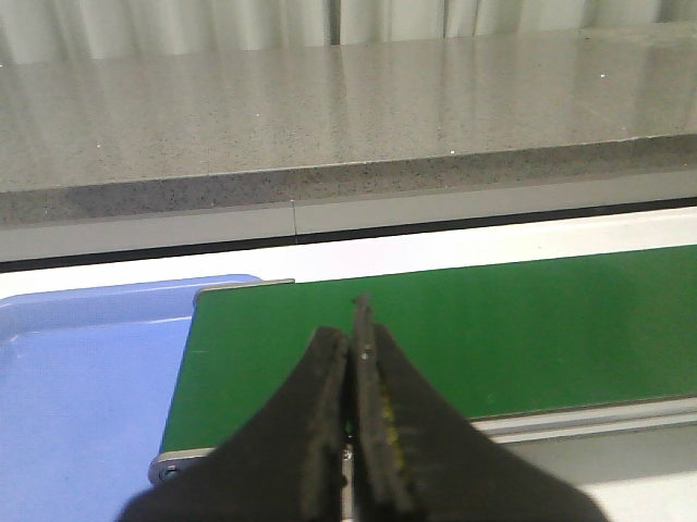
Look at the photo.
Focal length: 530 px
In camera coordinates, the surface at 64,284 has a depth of 55 centimetres.
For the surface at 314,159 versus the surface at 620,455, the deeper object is the surface at 314,159.
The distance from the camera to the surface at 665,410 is 31 centimetres.
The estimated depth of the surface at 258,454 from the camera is 7 centimetres.
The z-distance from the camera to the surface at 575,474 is 34 centimetres.
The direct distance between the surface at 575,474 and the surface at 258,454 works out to 34 centimetres.
